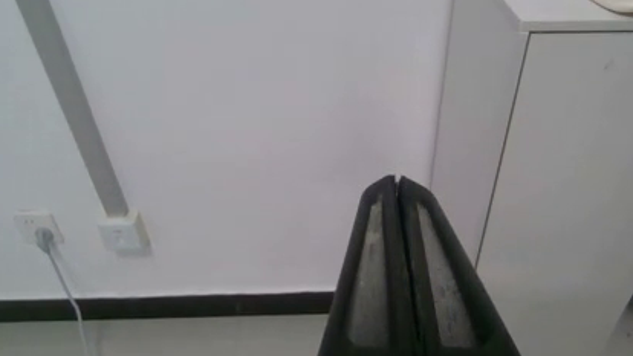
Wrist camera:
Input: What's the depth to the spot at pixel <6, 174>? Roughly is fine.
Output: 77 centimeters.
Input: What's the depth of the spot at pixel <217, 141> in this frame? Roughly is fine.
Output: 73 centimeters.
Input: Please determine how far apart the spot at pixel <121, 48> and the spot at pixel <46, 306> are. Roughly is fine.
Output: 54 centimeters.
